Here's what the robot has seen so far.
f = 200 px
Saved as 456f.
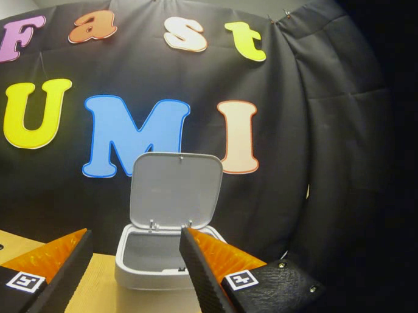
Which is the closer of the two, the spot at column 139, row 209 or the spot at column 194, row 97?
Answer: The spot at column 139, row 209, by the look of it.
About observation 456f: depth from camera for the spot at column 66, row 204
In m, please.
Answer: Close to 0.489 meters.
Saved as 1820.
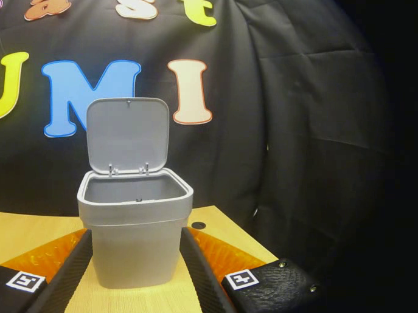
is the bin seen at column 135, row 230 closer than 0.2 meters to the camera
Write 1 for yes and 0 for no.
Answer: 0
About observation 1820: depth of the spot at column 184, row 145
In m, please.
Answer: The spot at column 184, row 145 sits about 0.737 meters away.
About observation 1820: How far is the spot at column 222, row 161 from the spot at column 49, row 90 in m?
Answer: About 0.742 meters.
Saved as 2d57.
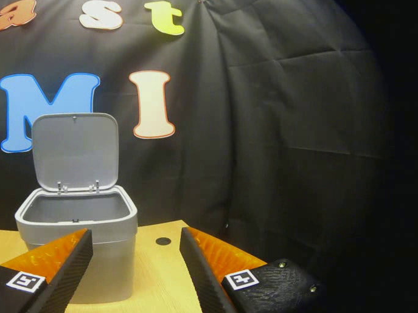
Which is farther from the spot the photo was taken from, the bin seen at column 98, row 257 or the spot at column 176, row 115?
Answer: The spot at column 176, row 115, I'd say.
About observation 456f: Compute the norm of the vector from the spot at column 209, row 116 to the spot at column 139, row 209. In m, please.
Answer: Straight line: 0.428 meters.
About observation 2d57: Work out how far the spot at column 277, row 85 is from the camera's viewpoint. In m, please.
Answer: Roughly 0.717 meters.
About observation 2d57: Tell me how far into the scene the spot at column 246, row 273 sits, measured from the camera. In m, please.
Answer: Around 0.081 meters.
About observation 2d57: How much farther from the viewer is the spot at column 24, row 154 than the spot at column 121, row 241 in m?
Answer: Around 0.152 meters deeper.
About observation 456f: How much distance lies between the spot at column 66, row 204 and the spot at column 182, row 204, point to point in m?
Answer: Looks like 0.415 meters.
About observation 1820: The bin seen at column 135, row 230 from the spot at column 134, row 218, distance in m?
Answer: Roughly 0.029 meters.
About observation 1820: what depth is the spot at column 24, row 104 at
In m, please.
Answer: The depth is 0.394 meters.
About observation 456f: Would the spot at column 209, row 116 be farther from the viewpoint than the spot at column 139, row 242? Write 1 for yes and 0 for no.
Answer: 1
